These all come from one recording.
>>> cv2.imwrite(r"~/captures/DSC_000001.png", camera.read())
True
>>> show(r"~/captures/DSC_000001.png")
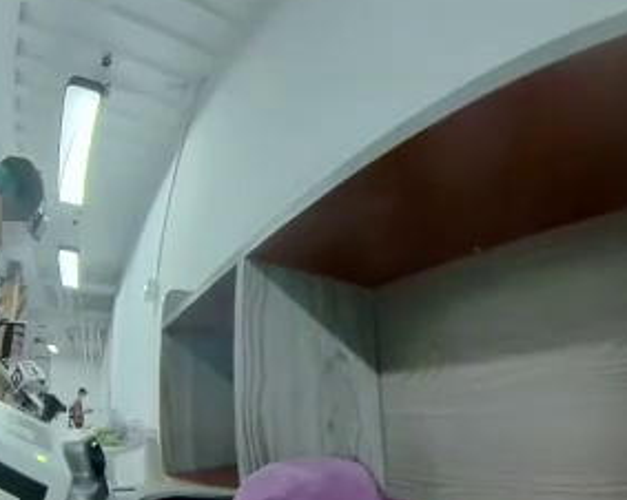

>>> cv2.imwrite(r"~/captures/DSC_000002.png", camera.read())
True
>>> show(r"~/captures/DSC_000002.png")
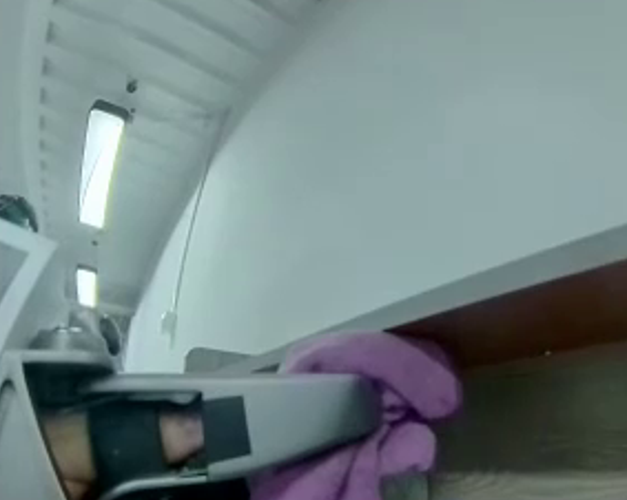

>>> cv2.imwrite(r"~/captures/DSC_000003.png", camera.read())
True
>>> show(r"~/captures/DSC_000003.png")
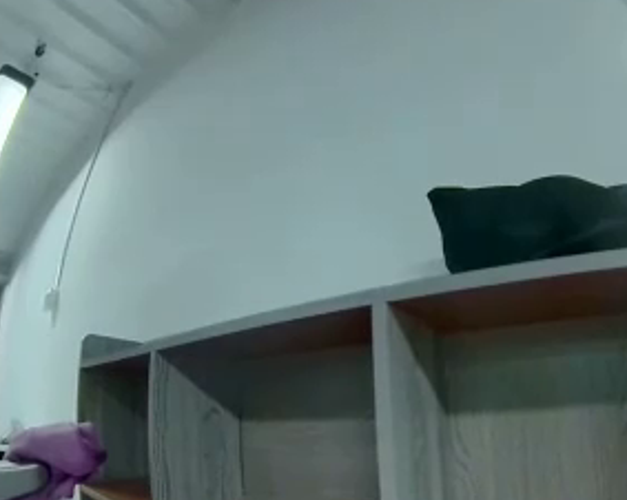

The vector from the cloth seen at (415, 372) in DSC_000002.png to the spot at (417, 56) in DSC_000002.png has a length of 0.527 m.
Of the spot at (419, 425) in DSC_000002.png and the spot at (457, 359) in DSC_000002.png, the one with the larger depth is the spot at (457, 359) in DSC_000002.png.
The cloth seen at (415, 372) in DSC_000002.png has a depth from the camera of 0.138 m.
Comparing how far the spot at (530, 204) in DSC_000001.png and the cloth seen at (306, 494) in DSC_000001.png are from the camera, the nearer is the cloth seen at (306, 494) in DSC_000001.png.
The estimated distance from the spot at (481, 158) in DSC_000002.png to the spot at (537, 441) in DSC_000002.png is 0.272 m.
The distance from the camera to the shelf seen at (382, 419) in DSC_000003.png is 0.195 m.
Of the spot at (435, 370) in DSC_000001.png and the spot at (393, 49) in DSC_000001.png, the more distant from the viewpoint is the spot at (393, 49) in DSC_000001.png.
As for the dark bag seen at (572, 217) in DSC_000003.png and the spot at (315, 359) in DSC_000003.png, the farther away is the spot at (315, 359) in DSC_000003.png.
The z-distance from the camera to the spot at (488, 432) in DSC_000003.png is 0.250 m.
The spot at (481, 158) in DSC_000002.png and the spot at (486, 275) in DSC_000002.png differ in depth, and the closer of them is the spot at (486, 275) in DSC_000002.png.
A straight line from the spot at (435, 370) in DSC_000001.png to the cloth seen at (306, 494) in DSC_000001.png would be 0.145 m long.
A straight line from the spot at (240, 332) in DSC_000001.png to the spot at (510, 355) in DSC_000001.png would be 0.193 m long.
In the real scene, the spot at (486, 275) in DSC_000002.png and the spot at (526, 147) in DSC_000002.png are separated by 0.233 m, point to point.
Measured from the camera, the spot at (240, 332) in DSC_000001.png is 0.240 m away.
